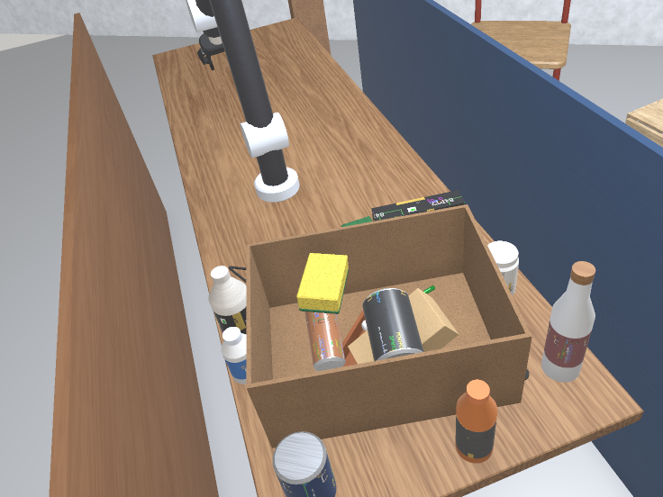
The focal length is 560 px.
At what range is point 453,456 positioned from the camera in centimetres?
83.4

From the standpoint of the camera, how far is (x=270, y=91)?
5.852 feet

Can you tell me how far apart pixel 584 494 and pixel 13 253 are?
2434mm

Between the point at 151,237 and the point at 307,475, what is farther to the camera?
the point at 151,237

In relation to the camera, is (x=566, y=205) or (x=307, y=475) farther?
(x=566, y=205)

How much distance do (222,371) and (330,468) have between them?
46.70 inches

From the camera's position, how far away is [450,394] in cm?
84.2

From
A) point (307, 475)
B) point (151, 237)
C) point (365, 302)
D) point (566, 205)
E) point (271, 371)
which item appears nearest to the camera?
point (307, 475)

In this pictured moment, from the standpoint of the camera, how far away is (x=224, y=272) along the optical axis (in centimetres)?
93.2

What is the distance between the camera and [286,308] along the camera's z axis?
1.092 m

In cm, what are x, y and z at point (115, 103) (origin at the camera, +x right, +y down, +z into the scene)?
(-82.4, -55.5, 213.0)

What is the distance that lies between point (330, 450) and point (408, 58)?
1446 mm

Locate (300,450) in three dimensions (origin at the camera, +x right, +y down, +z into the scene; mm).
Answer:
(-42, 273, 757)

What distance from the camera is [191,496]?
4.134 ft

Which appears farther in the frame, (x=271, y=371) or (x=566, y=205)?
(x=566, y=205)

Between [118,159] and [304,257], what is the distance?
1021mm

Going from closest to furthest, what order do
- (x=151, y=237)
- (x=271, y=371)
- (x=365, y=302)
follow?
1. (x=365, y=302)
2. (x=271, y=371)
3. (x=151, y=237)

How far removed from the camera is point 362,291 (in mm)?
1097

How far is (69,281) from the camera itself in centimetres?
93.1

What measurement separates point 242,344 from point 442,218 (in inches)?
16.23

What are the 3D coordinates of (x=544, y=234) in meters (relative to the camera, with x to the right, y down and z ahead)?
(0.549, -0.036, 1.428)

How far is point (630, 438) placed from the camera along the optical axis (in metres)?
1.355

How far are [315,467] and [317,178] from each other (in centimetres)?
80.9
